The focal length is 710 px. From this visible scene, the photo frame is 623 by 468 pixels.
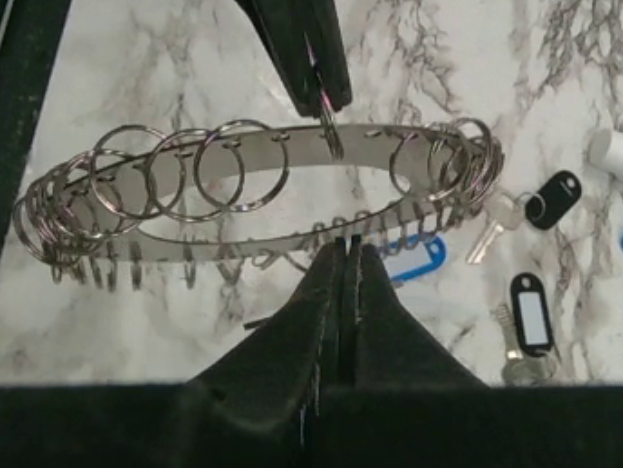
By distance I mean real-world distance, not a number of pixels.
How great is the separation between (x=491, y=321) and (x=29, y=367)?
0.785 ft

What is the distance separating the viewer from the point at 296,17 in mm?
140

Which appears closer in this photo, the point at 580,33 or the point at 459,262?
the point at 459,262

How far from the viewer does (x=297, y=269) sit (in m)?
0.384

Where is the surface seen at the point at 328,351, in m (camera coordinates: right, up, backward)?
(0.002, -0.015, -0.095)

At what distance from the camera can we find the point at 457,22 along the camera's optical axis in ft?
1.443

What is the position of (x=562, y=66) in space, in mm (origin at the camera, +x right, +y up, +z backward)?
(167, 111, -452)

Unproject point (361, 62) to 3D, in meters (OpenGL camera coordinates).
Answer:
(0.030, 0.103, -0.419)

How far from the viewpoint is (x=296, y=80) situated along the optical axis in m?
0.146

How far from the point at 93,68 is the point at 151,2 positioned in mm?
51

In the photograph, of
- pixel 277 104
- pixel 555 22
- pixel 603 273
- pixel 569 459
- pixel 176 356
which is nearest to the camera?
pixel 569 459

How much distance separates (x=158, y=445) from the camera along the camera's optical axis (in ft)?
0.121

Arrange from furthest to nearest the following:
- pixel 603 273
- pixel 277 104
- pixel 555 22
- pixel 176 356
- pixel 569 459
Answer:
1. pixel 555 22
2. pixel 603 273
3. pixel 277 104
4. pixel 176 356
5. pixel 569 459

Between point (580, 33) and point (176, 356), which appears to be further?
point (580, 33)

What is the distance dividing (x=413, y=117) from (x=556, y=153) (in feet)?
0.321

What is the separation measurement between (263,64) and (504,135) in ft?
0.505

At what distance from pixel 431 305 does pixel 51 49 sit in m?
0.247

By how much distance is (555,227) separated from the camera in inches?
16.79

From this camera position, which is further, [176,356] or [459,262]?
[459,262]

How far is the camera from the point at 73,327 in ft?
1.167

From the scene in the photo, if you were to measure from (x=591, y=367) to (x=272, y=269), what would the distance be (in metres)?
0.197

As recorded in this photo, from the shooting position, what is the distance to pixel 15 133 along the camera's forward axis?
0.369 m

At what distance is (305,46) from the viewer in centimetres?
14.3
